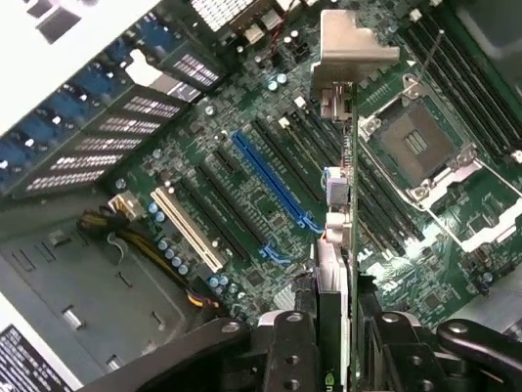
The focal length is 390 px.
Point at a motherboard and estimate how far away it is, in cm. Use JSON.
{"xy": [229, 185], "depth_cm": 33.1}
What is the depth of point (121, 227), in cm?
28.3
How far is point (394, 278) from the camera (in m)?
0.34
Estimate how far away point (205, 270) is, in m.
0.33
